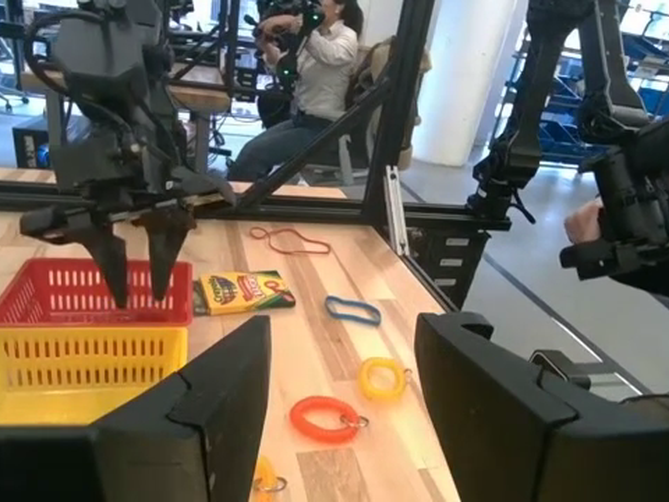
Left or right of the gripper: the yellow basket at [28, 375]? left
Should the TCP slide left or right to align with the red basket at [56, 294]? left
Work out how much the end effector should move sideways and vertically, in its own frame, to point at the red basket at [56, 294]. left: 258mm, then down: 131mm
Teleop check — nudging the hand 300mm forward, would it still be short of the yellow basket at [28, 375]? no
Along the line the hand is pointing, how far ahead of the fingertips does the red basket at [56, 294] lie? 303mm
